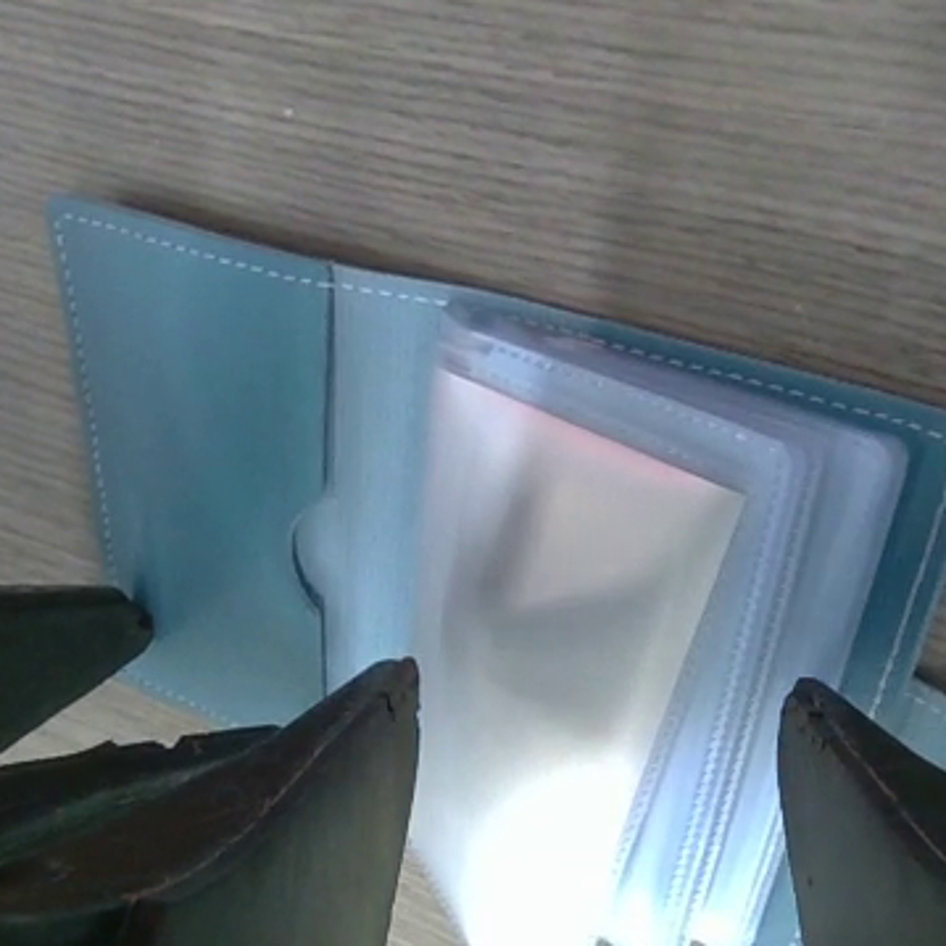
What is the forward (approach-axis) distance from the jaw tips to the blue card holder at x=254, y=380? -> Approx. 5.9 centimeters
Horizontal alignment with the blue card holder at x=254, y=380 requires moving which way, left or right? -> Left
